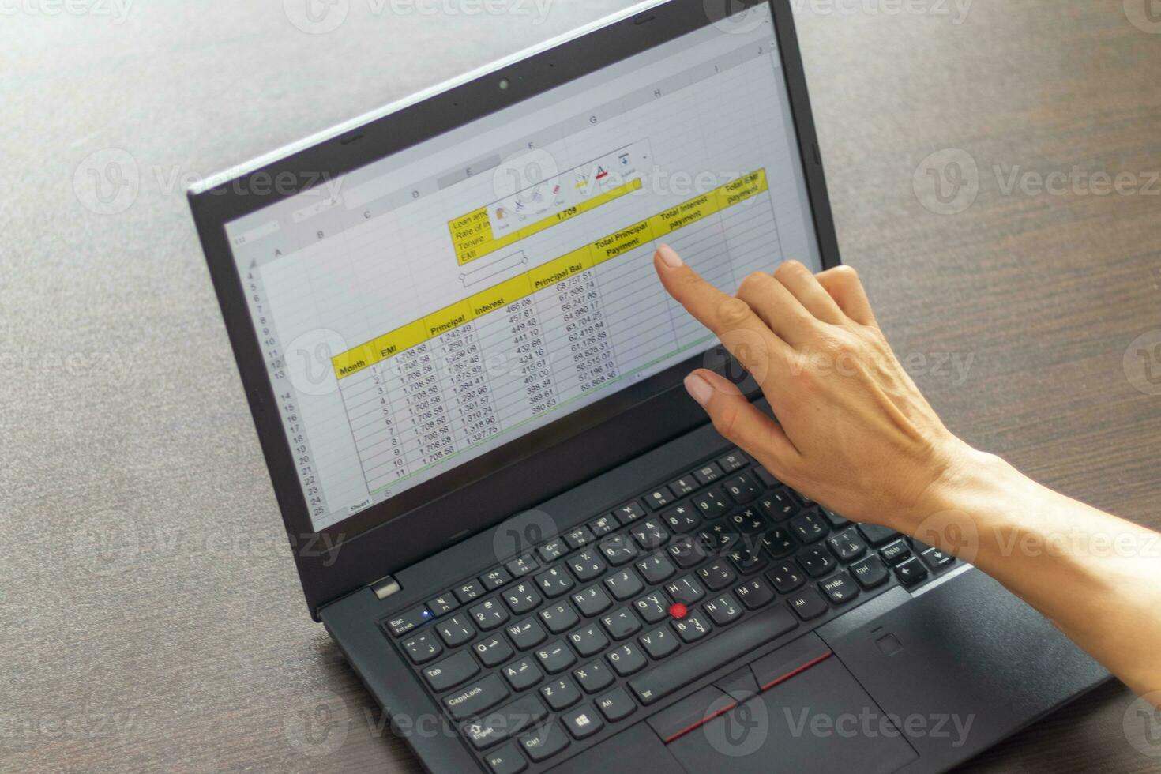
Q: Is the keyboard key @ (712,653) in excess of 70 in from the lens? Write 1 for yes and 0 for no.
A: 0
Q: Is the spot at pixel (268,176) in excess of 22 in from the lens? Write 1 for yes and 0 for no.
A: 1
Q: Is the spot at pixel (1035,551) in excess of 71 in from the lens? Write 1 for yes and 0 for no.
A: 0
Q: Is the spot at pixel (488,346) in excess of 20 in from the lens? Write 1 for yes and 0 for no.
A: 1
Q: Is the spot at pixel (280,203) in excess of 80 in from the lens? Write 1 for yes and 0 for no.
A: 0
